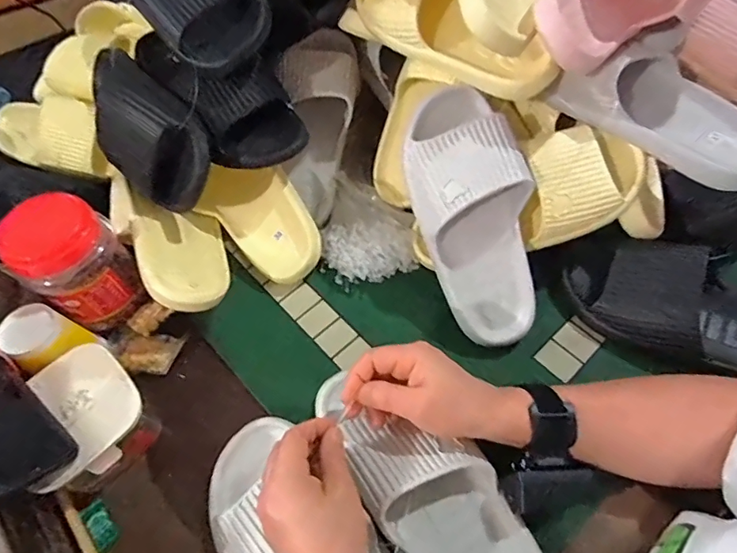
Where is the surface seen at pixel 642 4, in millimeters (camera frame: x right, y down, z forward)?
(291, -288, 515)

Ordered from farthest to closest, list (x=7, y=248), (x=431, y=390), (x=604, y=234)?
(x=604, y=234)
(x=7, y=248)
(x=431, y=390)

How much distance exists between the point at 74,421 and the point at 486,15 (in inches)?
19.42

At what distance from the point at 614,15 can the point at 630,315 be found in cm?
31.7

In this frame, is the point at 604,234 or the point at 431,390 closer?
the point at 431,390

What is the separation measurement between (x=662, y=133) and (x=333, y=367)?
39.6 cm

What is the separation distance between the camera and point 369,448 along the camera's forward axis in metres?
0.41

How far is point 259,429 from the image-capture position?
46.1cm

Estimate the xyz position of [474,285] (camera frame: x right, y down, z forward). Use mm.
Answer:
(108, 9, 495)

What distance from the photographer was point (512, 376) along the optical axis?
1.624 feet

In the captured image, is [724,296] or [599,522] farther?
[724,296]

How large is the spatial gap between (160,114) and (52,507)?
36.9cm

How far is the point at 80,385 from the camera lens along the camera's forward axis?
445 millimetres

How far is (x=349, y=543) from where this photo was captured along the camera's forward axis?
327 mm

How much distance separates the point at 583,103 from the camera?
0.49 metres

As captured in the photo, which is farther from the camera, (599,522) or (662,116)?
(662,116)

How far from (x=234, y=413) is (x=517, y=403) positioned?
0.904 ft

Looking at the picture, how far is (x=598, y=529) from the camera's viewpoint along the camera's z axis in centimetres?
41.4

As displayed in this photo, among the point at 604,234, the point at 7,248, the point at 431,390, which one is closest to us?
the point at 431,390

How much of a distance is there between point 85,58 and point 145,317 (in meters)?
0.36

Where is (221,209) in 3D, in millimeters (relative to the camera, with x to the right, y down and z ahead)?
(-173, -79, 576)

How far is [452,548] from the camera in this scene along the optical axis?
39.5 cm

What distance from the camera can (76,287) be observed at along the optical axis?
0.48 m
